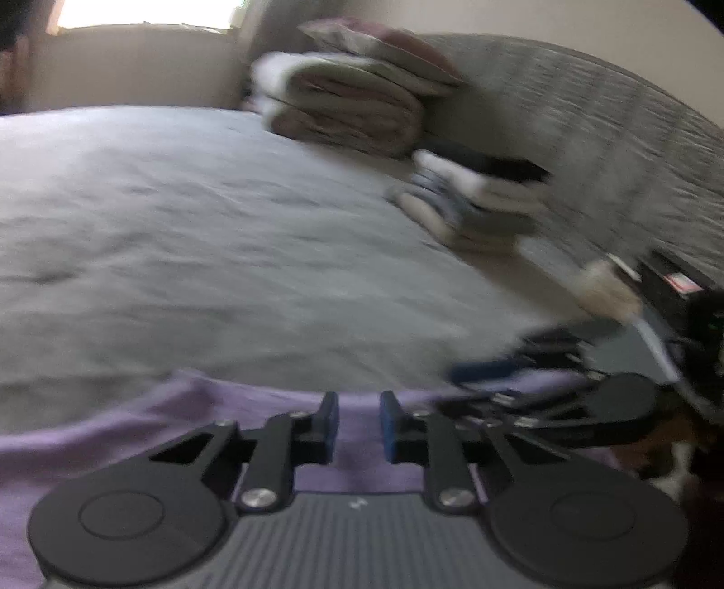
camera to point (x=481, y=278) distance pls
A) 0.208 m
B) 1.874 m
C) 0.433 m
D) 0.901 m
C
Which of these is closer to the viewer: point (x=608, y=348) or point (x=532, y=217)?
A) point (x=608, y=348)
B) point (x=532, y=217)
A
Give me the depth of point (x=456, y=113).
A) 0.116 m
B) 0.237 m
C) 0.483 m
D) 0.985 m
D
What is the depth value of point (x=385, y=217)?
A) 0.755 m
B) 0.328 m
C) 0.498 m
C
